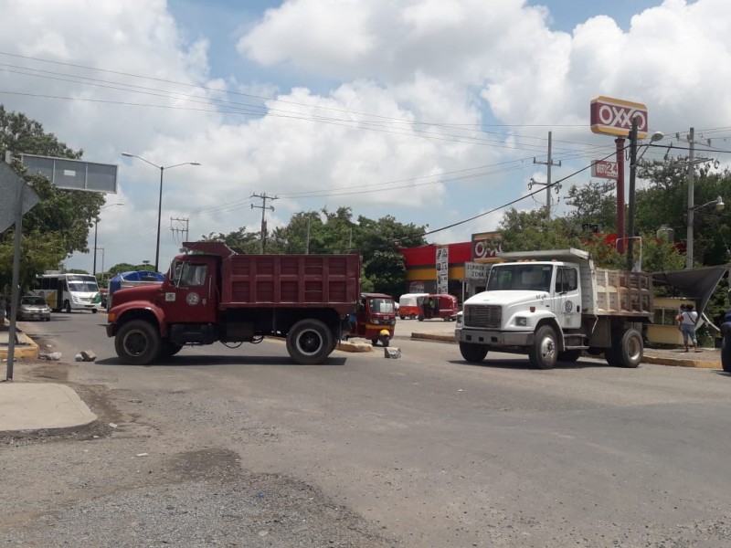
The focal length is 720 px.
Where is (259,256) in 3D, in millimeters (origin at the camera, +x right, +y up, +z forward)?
(-2351, 394, 15883)

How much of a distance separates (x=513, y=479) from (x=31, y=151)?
57093mm

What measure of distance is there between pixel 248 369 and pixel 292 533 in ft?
34.7

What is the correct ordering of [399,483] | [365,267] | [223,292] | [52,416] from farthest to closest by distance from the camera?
[365,267], [223,292], [52,416], [399,483]

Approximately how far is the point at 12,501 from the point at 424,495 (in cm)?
320

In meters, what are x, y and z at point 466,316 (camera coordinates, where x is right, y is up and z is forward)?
(2.40, -1.01, 17.12)

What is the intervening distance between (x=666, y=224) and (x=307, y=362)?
3719cm

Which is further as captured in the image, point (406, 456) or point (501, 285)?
point (501, 285)

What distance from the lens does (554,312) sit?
16797 mm

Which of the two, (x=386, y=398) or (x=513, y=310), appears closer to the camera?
(x=386, y=398)

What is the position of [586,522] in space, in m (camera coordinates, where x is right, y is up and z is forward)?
(1.59, -1.79, 5.18)

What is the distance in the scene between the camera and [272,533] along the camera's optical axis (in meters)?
4.86

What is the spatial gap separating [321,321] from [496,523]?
37.4 feet

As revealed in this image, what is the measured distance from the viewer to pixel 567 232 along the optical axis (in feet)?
127

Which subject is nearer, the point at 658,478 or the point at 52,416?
the point at 658,478

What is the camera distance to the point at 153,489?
233 inches

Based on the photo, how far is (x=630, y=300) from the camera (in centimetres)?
1866

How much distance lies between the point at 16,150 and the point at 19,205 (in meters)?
50.1

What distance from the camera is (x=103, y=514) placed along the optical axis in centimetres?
523

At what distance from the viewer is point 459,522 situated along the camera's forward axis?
5145 millimetres

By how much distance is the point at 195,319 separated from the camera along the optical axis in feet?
52.8

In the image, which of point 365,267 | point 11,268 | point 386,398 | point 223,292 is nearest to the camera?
point 386,398

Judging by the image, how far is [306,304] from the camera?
15984 millimetres
